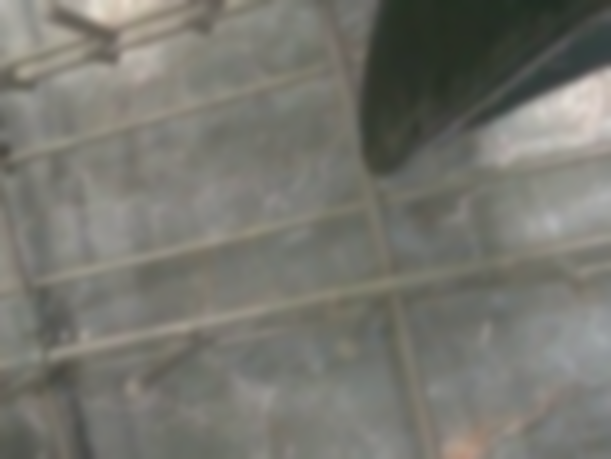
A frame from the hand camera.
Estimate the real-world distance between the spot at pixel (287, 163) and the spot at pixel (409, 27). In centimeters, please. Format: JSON {"value_cm": 17.3}
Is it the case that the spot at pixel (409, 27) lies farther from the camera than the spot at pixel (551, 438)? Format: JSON {"value": false}
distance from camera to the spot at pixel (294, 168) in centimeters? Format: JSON {"value_cm": 30.4}
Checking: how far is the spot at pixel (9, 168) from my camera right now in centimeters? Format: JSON {"value_cm": 31.4}
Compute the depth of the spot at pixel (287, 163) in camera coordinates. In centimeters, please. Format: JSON {"value_cm": 30.4}
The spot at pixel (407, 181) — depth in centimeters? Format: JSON {"value_cm": 30.0}
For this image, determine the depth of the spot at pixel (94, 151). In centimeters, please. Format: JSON {"value_cm": 31.2}
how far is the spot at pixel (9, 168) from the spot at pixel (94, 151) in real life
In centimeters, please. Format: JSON {"value_cm": 3.1}
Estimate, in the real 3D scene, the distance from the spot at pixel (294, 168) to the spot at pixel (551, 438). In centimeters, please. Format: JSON {"value_cm": 11.1}
